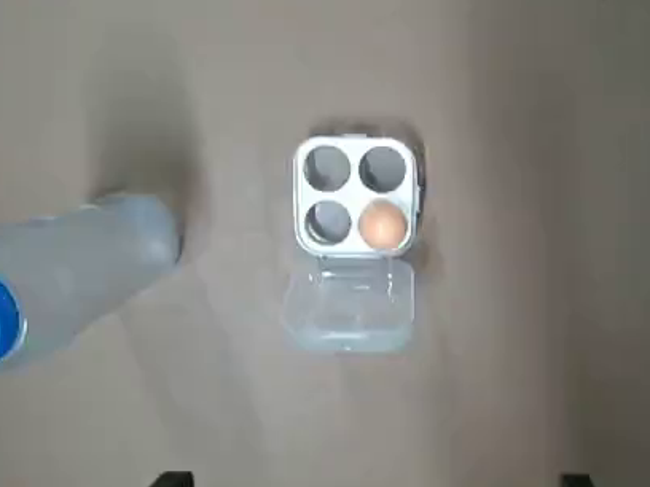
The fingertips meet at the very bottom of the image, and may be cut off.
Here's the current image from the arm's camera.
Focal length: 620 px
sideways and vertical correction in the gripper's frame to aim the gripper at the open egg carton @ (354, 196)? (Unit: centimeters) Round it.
left by 5 cm and up by 8 cm

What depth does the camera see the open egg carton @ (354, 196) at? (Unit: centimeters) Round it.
53 cm

